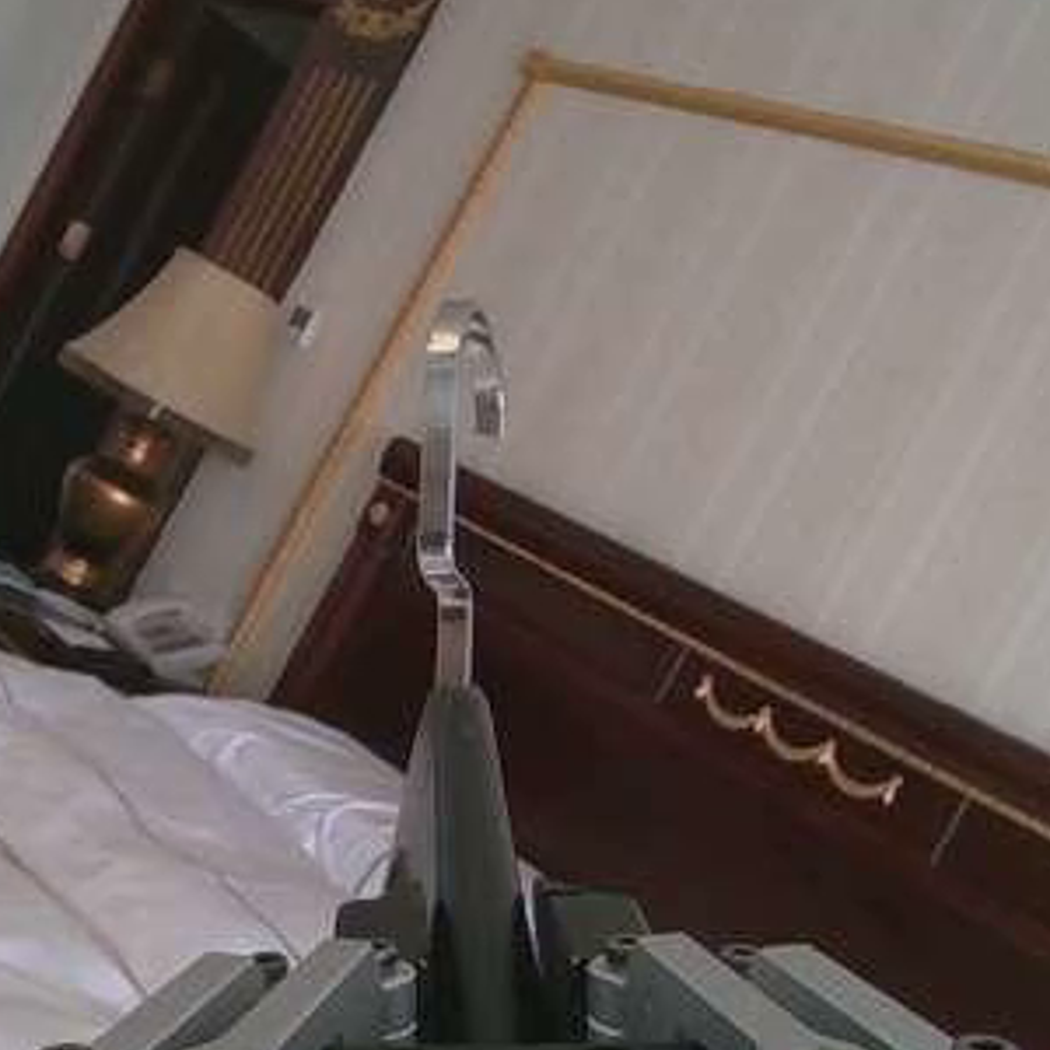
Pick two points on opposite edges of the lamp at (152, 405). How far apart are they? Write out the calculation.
True size ≈ 61.7 cm
Opposite edges: (56, 515), (257, 287)
Size in pixels = √((257 - 56)² + (515 - 287)²) = 304 px
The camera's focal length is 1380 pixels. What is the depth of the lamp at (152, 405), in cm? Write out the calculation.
Depth = focal length × true size / size in pixels = 1380 × 61.7 / 304 = 280.1 cm
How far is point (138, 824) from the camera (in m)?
1.45
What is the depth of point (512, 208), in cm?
270.2
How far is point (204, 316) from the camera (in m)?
2.70
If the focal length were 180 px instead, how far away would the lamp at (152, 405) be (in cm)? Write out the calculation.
Depth = focal length × true size / size in pixels = 180 × 61.7 / 304 = 36.5 cm
